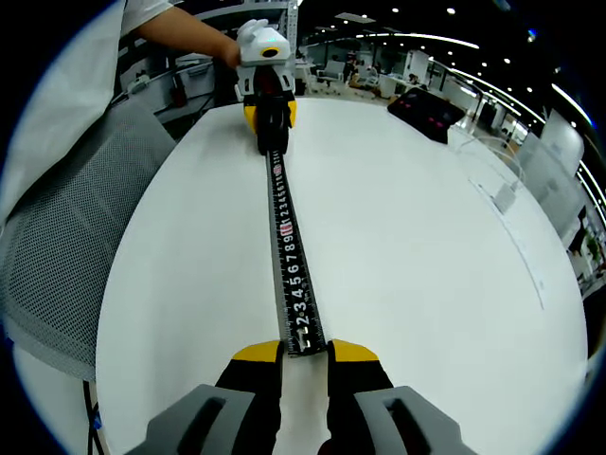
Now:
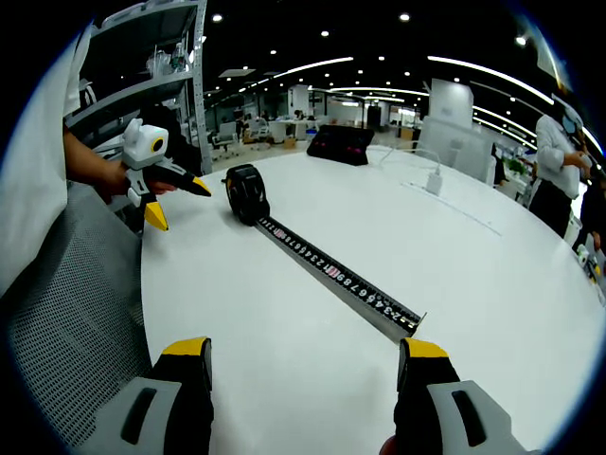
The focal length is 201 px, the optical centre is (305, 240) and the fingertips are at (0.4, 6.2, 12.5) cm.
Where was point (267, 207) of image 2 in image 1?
[285, 138]
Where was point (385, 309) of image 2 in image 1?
[298, 304]
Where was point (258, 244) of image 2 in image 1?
[255, 175]
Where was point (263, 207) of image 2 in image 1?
[281, 137]
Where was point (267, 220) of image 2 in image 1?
[279, 154]
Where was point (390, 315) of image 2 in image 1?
[297, 314]
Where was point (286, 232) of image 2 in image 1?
[283, 170]
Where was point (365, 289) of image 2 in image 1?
[298, 266]
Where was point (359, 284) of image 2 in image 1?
[297, 257]
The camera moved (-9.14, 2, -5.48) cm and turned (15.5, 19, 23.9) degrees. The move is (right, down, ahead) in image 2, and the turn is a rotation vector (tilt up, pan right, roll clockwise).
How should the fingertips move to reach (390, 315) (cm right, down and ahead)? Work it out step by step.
In image 1: (297, 314)
Lens distortion: too large to triangulate
Estimated depth ≈ 15.6 cm
Right of the camera ≈ 7.4 cm
Down from the camera ≈ 6.5 cm
Offset = (right, down, depth) − fingertips = (7.4, 6.5, 15.6) − (0.4, 6.2, 12.5) = (7.0, 0.3, 3.1) cm
Would closing now pinch that exact spot? no
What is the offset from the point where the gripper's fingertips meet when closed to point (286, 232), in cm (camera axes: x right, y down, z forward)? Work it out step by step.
In image 1: (283, 170)
Lens distortion: small
With the camera's turn undone = (283, 170) rotated by (-15.5, -19, -23.9) degrees = (197, 252)
Disparity in x = 197 − 286 = -89 px
Pixels from centre = 197 − 305 = -108 px
Depth = (focal length × move right − pixels from centre × move ahead) ÷ disparity = (201 × (-9.14) − (-108) × (-5.48)) ÷ (-89) = (-1837.14 − 591.84) ÷ (-89) = -2428.98 ÷ (-89) = 27.3 cm
Right of the camera = (x − centre x) × depth ÷ focal length = (286 − 305) × 27.3 ÷ 201 = -2.6 cm
Down from the camera = (y − centre y) × depth ÷ focal length = (232 − 240) × 27.3 ÷ 201 = -1.1 cm
Offset = (right, down, depth) − fingertips = (-2.6, -1.1, 27.3) − (0.4, 6.2, 12.5) = (-3.0, -7.3, 14.8) cm
Would closing now pinch that exact spot? no
